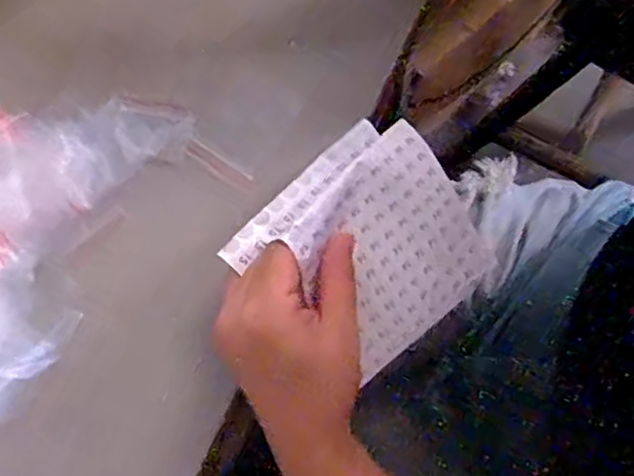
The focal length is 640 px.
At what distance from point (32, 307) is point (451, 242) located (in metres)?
0.259

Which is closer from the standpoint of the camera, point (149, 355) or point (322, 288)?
point (322, 288)

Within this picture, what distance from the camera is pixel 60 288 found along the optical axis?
38.9 centimetres

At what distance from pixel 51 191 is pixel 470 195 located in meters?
0.334

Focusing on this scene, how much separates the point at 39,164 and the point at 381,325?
237 mm

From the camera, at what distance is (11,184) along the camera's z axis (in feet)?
1.316

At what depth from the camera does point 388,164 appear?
1.246 feet

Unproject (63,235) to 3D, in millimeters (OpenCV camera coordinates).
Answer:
(-157, -2, 396)

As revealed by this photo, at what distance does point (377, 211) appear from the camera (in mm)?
373

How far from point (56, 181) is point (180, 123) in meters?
0.085

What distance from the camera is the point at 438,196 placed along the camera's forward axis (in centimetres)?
39.4

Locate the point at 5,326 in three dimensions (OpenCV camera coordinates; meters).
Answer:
(-0.185, 0.053, 0.379)

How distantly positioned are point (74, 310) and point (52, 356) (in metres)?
0.029

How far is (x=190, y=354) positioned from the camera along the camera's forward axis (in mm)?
391

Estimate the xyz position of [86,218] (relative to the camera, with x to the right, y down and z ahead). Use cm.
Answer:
(-14.4, -1.2, 40.0)

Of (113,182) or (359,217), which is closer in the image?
(359,217)

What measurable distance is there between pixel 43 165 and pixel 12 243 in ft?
0.172

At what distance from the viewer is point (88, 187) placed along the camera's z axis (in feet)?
1.321

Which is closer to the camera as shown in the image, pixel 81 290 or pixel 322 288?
pixel 322 288

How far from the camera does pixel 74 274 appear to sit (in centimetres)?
39.2

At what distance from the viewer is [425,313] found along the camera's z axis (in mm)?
393
